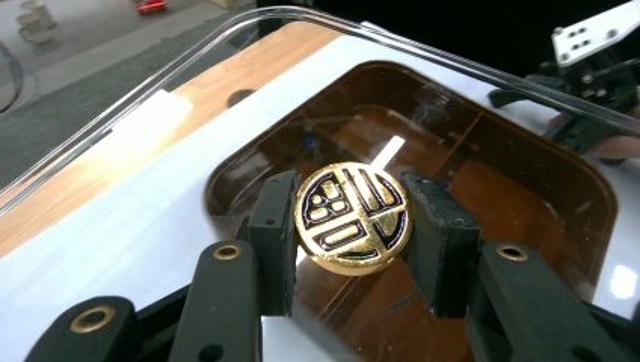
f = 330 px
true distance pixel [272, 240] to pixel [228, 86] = 36.9 cm.
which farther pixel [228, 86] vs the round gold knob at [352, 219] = Pixel [228, 86].
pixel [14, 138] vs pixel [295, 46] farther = Pixel [14, 138].
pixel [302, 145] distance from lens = 32.8 cm.
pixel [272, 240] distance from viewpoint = 7.4 cm.
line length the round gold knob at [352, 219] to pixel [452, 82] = 40.9 cm.
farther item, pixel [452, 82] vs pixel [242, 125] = Pixel [452, 82].
